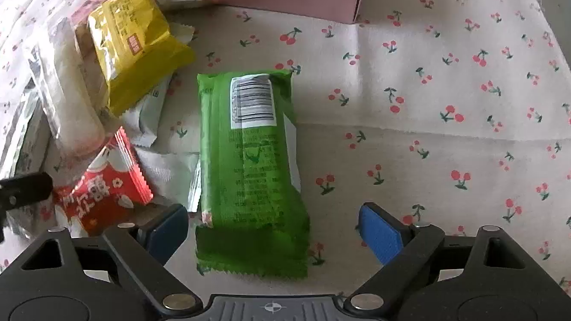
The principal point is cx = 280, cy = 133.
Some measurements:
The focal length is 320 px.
Hey, could you tell me where the green pack sits relative to the gripper camera? Give me x, y, z in centimetres, with the axes defined as x right, y down, z forward. (-0.8, 4.3, 13.2)
What are the coordinates, in centimetres, of the yellow packet in a camera-centered frame with axes x right, y down, z forward? (-8.5, -5.1, 17.9)
